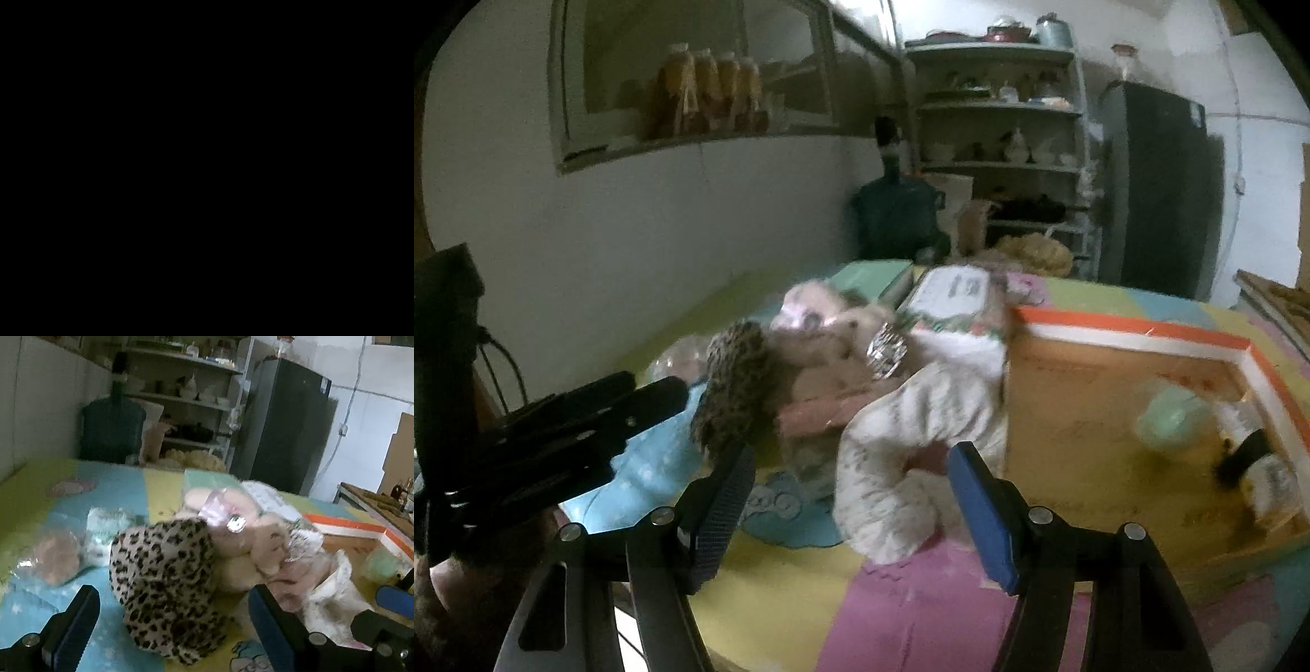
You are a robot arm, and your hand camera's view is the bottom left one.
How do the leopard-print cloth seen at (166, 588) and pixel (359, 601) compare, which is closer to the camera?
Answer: The leopard-print cloth seen at (166, 588)
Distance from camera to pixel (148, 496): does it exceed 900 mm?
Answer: No
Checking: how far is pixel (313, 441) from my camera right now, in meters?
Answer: Around 2.123 m
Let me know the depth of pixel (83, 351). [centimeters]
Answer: Around 95.5 cm
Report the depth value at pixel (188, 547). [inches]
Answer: Around 6.8 in
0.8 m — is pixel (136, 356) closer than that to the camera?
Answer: No
